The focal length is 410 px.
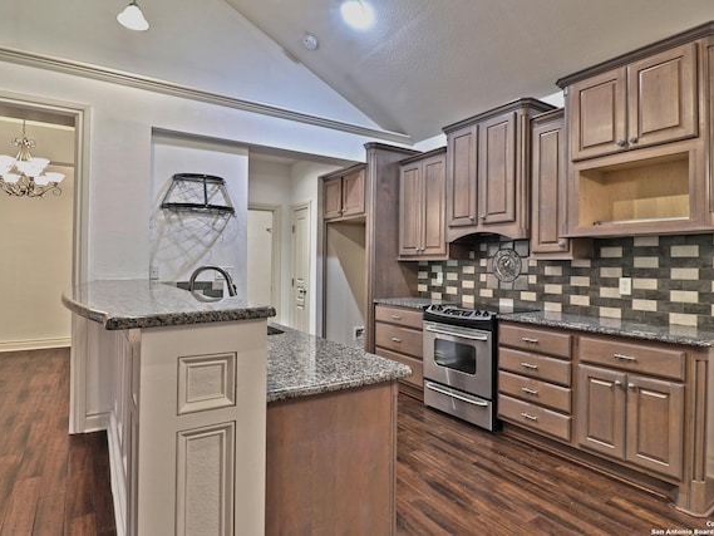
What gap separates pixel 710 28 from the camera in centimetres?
211

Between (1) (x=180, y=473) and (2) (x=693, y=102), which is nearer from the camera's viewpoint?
(1) (x=180, y=473)

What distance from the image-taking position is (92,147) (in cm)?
295

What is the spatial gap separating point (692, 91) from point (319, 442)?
8.44 ft

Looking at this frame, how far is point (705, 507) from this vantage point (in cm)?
206

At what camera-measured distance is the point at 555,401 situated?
2.64 m

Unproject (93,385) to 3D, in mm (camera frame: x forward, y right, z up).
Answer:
(2962, -1907, -854)

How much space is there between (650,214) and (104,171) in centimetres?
380

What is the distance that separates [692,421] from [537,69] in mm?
2496

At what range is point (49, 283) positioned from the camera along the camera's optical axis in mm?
5585

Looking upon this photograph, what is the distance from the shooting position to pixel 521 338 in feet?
9.34

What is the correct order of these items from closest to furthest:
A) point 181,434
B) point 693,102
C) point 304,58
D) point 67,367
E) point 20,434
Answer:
point 181,434 < point 693,102 < point 20,434 < point 304,58 < point 67,367

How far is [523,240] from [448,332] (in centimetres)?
101

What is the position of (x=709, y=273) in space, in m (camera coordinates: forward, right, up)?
(2.42, 2.09, -0.03)

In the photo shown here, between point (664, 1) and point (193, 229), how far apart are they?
3526 millimetres

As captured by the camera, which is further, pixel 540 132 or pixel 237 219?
pixel 237 219

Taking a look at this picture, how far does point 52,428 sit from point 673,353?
4.02m

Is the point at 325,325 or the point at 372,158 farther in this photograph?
the point at 325,325

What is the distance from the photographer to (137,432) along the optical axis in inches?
39.6

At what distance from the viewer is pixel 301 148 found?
390 cm

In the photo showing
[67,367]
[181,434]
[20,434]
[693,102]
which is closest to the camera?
[181,434]

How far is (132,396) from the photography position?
117 cm

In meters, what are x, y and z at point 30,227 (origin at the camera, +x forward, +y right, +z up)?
(5.46, -4.35, 0.53)
